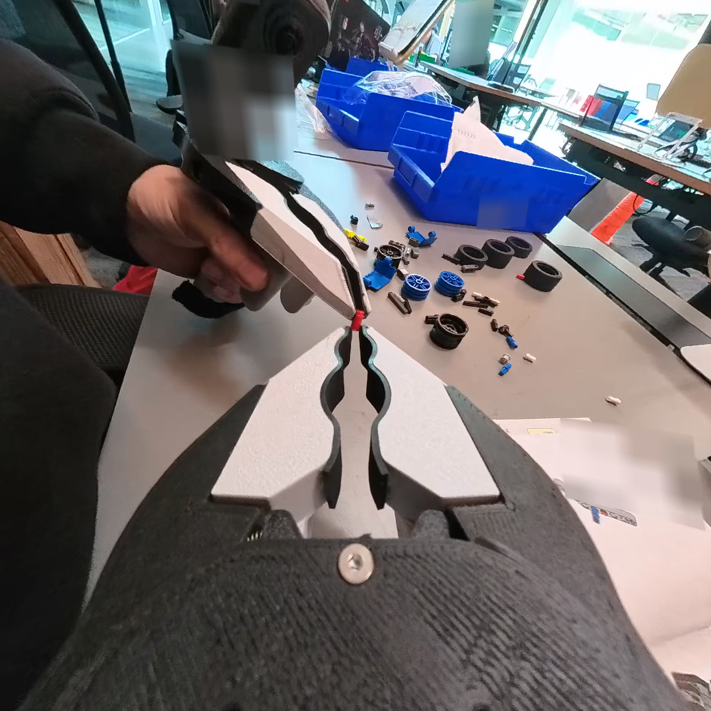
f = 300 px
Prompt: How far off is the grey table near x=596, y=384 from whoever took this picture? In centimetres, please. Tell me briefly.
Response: Roughly 29.8 centimetres from the viewpoint.

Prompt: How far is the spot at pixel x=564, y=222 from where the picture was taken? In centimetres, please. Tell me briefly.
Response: Looks like 63.9 centimetres.

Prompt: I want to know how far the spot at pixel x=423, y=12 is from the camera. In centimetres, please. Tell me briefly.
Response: It's 94.3 centimetres away.

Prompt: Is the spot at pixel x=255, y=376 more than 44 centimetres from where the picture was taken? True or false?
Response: false

